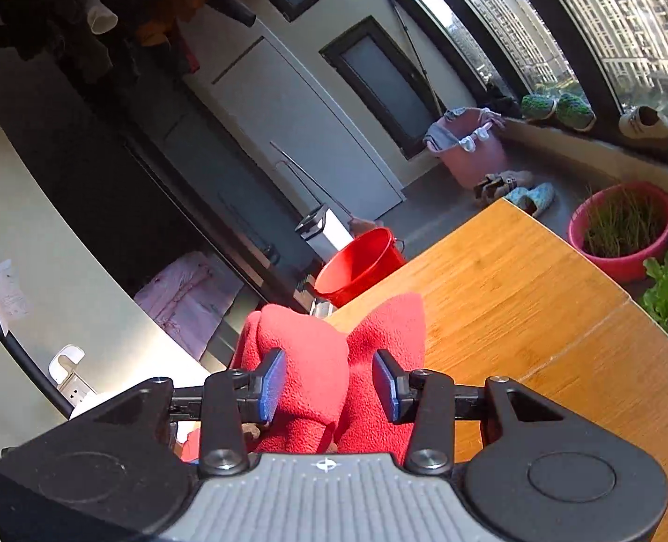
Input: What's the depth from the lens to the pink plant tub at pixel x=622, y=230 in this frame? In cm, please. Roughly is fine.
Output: 67 cm
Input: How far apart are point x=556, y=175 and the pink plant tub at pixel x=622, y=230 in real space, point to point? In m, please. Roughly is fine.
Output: 0.66 m
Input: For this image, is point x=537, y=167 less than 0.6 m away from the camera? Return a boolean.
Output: false
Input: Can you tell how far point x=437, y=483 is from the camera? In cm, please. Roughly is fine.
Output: 5 cm
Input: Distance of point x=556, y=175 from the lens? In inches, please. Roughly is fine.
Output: 48 in
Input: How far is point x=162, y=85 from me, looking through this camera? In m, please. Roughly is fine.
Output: 1.98 m
